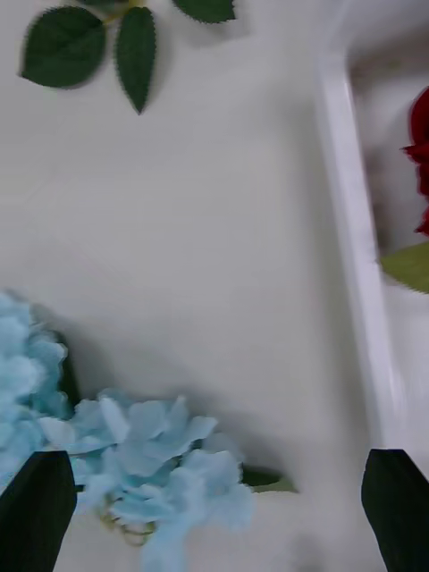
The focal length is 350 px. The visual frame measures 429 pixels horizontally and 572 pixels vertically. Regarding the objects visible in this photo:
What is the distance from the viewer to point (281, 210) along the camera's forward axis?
0.24m

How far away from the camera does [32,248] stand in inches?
11.62

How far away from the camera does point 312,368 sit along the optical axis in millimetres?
262

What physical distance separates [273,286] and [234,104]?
4.92 inches

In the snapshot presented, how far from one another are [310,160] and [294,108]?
0.03 metres

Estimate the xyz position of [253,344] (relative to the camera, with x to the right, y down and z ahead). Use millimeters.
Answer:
(33, 44, 268)

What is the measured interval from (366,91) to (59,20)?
0.21 meters

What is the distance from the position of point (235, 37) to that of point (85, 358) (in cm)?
27.1

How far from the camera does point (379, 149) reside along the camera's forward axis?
0.21 m

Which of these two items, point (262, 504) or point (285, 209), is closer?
point (285, 209)

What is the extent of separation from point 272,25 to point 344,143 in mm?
95

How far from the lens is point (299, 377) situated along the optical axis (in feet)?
0.87

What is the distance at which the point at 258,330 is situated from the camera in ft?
0.87

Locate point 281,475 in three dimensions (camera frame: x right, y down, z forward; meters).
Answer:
(0.061, 0.159, 0.293)

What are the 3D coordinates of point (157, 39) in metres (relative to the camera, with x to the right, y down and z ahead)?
(-0.034, -0.162, 0.227)

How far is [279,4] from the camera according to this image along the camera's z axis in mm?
207

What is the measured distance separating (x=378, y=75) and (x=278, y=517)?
1.126 ft

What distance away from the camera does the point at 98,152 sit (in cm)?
25.9

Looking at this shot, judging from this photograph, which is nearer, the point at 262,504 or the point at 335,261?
the point at 335,261

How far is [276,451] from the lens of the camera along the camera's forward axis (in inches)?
11.34

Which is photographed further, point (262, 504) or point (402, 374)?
point (262, 504)
